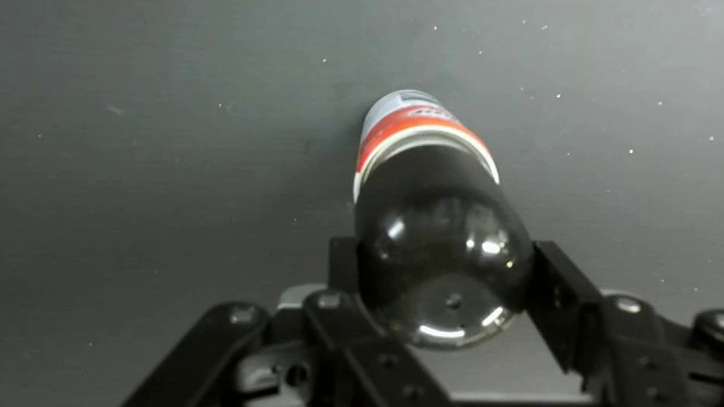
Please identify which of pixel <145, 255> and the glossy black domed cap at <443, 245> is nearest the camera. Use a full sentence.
Depth-wise, of pixel <145, 255> and the glossy black domed cap at <443, 245>, the nearer is the glossy black domed cap at <443, 245>.
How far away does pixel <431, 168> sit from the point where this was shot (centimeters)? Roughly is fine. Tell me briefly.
In camera coordinates, pixel <431, 168> has a depth of 17 cm.
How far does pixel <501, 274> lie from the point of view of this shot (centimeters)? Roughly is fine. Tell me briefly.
The camera is separated from pixel <501, 274> by 15 cm.
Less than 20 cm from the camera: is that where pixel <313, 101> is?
No.
